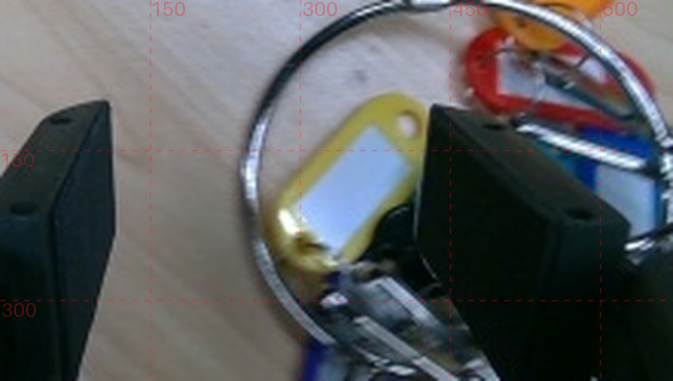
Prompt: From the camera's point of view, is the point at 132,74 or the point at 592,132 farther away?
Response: The point at 592,132

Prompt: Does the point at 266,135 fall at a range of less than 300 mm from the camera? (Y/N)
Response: Y

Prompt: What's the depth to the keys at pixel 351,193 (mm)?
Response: 148 mm

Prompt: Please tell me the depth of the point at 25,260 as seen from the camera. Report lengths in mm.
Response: 69 mm

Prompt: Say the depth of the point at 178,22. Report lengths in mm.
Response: 144 mm

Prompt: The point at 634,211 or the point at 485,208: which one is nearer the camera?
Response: The point at 485,208

